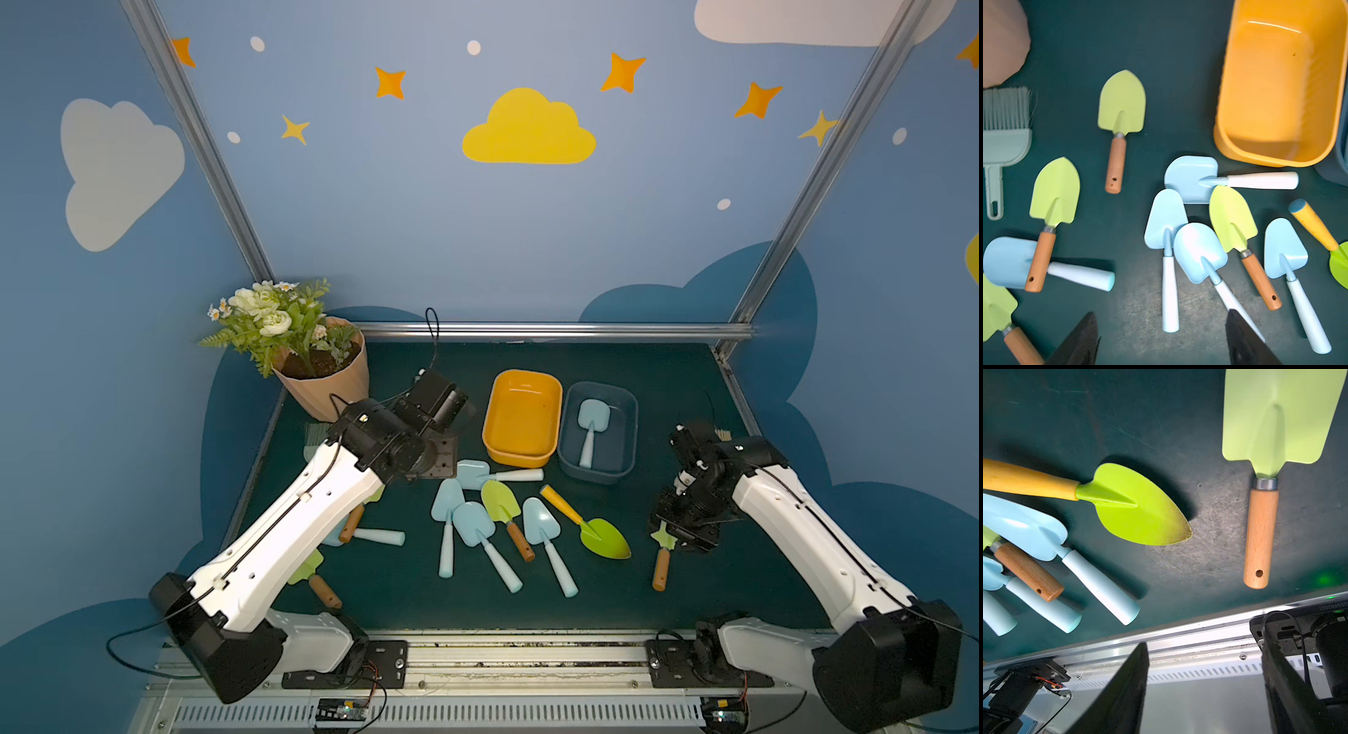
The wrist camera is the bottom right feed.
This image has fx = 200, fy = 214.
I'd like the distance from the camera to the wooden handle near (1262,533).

Looks like 15.9 cm.

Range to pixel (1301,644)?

Roughly 21.3 cm from the viewpoint.

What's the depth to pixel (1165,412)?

15.4 cm.

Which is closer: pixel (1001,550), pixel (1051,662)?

pixel (1001,550)

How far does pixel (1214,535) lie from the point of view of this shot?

Around 20.0 cm.

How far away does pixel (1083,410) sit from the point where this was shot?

Roughly 17.3 cm from the viewpoint.

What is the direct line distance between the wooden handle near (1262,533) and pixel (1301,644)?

Straight line: 14.4 cm.

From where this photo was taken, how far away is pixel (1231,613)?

Maybe 25.2 cm.

